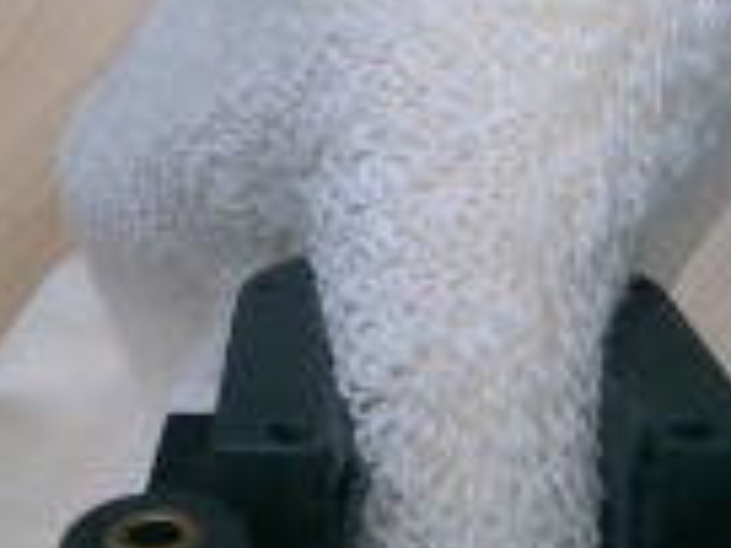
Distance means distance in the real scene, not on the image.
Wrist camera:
Between point [24, 153] and point [83, 56], what's the distance?
Answer:
roughly 0.046m
Between point [40, 83] and point [13, 228], what's the distance?
Answer:
roughly 0.063m
depth of point [24, 153]
Answer:
roughly 0.425m
What is the distance between the camera and point [83, 56]?
Answer:
roughly 0.443m
Point [13, 228] — depth?
Answer:
roughly 0.411m
Give the depth of point [40, 83] relative to the camera.
Answer:
roughly 0.439m
